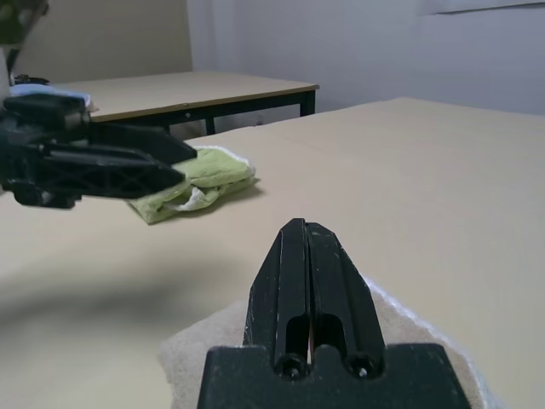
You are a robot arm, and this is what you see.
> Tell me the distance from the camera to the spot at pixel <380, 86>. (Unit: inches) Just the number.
57.8
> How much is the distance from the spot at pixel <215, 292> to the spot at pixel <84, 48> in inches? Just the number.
90.1
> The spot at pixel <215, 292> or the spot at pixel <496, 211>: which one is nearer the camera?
spot at pixel <215, 292>
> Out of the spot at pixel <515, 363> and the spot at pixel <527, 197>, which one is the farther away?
spot at pixel <527, 197>
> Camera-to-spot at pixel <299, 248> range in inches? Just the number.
3.9
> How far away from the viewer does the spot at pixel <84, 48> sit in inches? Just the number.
80.0
